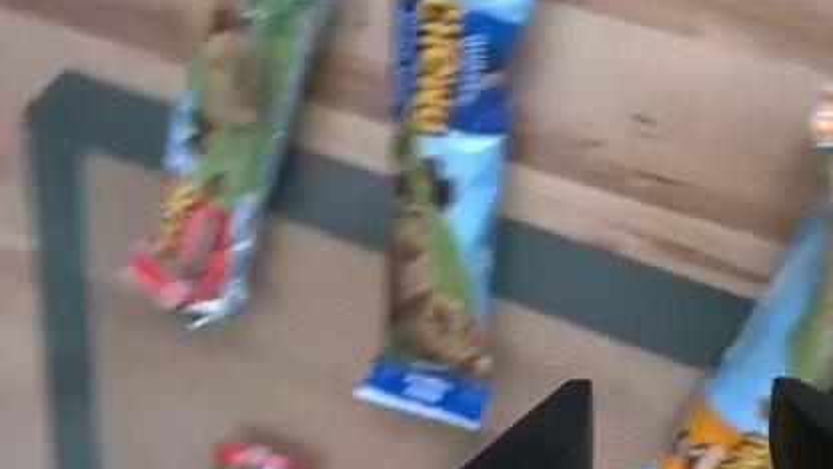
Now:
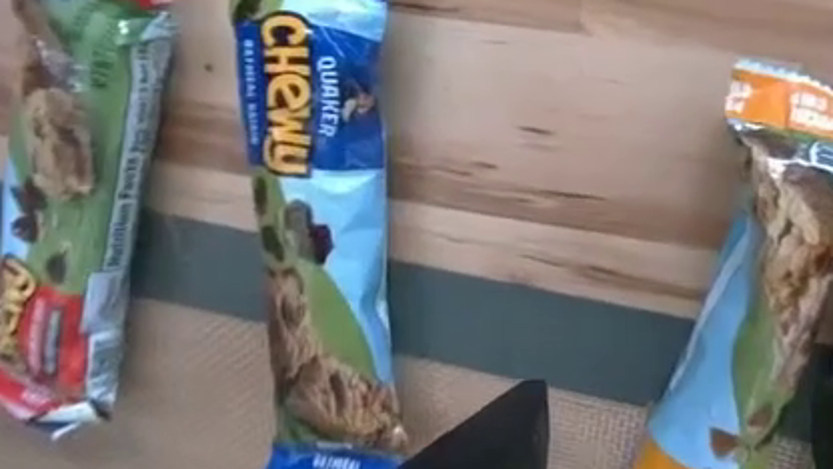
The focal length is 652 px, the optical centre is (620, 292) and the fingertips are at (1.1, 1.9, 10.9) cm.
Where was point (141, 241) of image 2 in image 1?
[285, 169]
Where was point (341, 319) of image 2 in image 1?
[453, 261]
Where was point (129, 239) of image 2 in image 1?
[275, 167]
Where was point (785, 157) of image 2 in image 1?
out of view
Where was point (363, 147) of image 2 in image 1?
[492, 115]
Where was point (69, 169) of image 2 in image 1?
[238, 102]
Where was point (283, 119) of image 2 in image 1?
[430, 84]
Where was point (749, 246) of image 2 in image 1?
[817, 247]
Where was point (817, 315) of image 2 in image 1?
out of view
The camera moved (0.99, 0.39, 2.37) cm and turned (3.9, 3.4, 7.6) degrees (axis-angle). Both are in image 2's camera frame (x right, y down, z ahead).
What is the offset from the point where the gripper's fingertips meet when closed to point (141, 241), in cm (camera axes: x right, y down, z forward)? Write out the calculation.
In image 1: (285, 169)
Lens distortion: small
With the camera's turn undone = (285, 169) rotated by (-3.9, -3.4, -7.6) degrees = (227, 260)
Disparity in x = 227 − 141 = 86 px
Pixels from centre = 227 − 620 = -393 px
Depth = (focal length × move right − pixels from centre × move ahead) ÷ disparity = (652 × 0.99 − (-393) × 2.37) ÷ 86 = (645.48 − (-931.41)) ÷ 86 = 1576.89 ÷ 86 = 18.3 cm
Right of the camera ≈ -13.6 cm
Down from the camera ≈ -1.5 cm
From the fingertips = (right, down, depth) − fingertips = (-13.6, -1.5, 18.3) − (1.1, 1.9, 10.9) = (-14.7, -3.4, 7.4) cm
Would the fingertips close on that exact spot? no
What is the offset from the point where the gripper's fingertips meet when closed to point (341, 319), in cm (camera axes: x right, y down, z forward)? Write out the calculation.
In image 1: (453, 261)
Lens distortion: small
With the camera's turn undone = (453, 261) rotated by (-3.9, -3.4, -7.6) degrees = (411, 330)
Disparity in x = 411 − 341 = 70 px
Pixels from centre = 411 − 620 = -209 px
Depth = (focal length × move right − pixels from centre × move ahead) ÷ disparity = (652 × 0.99 − (-209) × 2.37) ÷ 70 = (645.48 − (-495.33)) ÷ 70 = 1140.81 ÷ 70 = 16.3 cm
Right of the camera = (x − centre x) × depth ÷ focal length = (341 − 620) × 16.3 ÷ 652 = -7.0 cm
Down from the camera = (y − centre y) × depth ÷ focal length = (319 − 292) × 16.3 ÷ 652 = 0.7 cm
From the fingertips = (right, down, depth) − fingertips = (-7.0, 0.7, 16.3) − (1.1, 1.9, 10.9) = (-8.1, -1.2, 5.4) cm
Would the fingertips close on that exact spot? no
